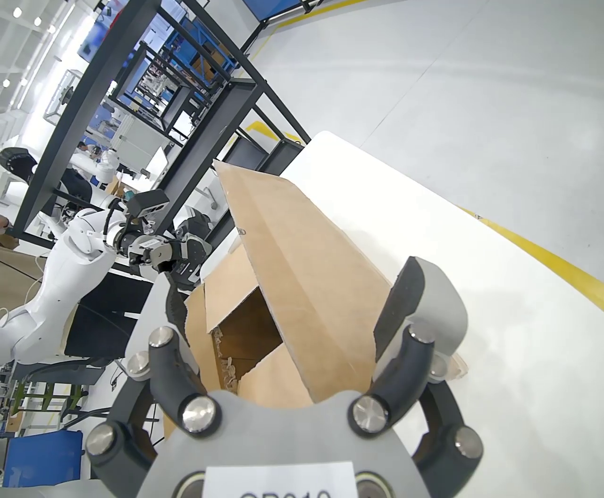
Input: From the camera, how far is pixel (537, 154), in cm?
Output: The camera sees pixel (537, 154) at a depth of 78.3 centimeters.
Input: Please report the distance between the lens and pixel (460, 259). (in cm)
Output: Pixel (460, 259) is at a depth of 30.8 centimeters.
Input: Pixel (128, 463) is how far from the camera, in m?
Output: From the lens, pixel (128, 463) is about 0.057 meters away.
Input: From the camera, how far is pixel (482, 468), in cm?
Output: Along the camera's viewing axis, pixel (482, 468) is 22.0 centimeters out.
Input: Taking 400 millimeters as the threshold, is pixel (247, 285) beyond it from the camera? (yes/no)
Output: no
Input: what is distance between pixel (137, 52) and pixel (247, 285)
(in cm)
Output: Taking depth into account, pixel (137, 52) and pixel (247, 285) are 160.9 centimeters apart.
